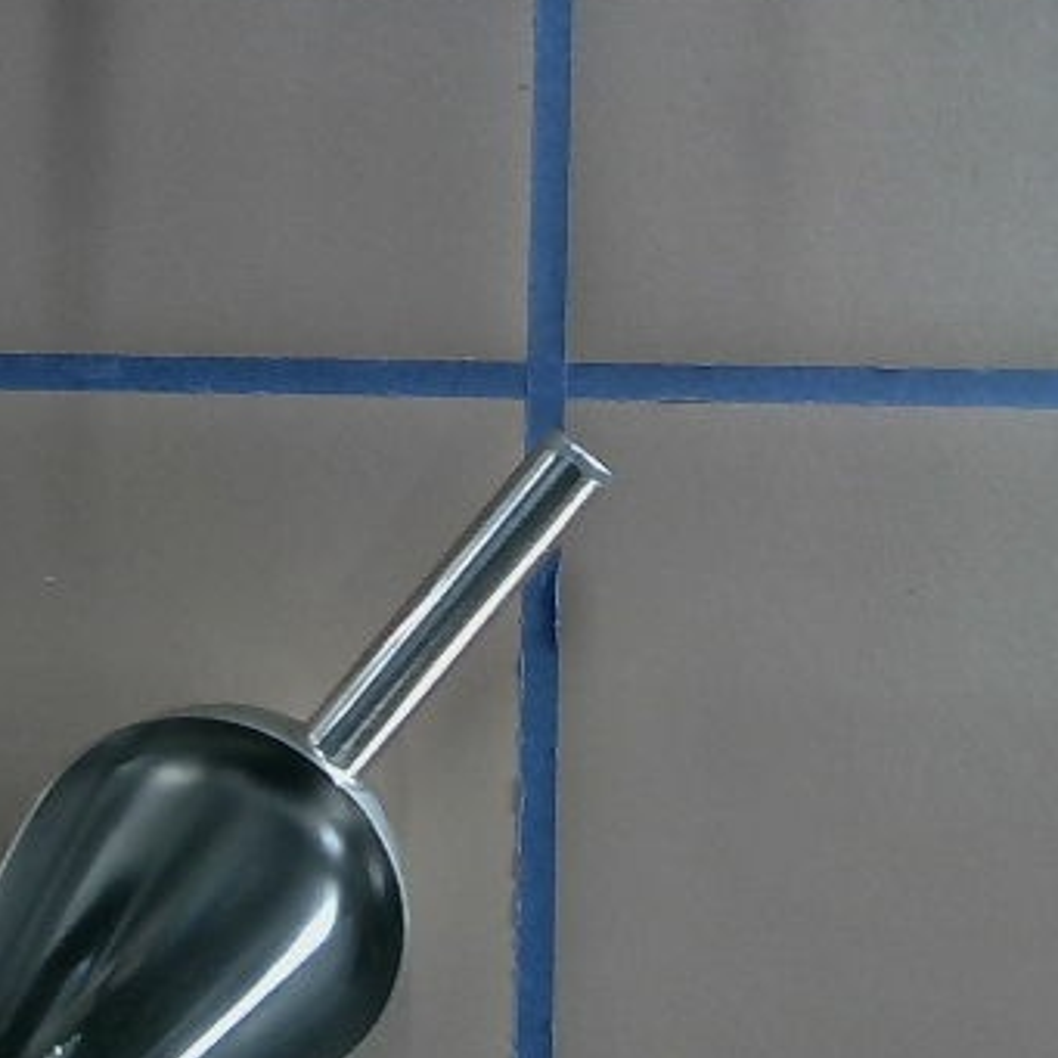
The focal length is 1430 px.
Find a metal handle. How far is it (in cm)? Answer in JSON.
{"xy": [556, 482], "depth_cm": 32.7}
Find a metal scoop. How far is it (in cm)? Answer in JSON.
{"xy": [175, 957], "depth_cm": 35.0}
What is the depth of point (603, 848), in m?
0.379
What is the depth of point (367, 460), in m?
0.388
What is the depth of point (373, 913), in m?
0.342
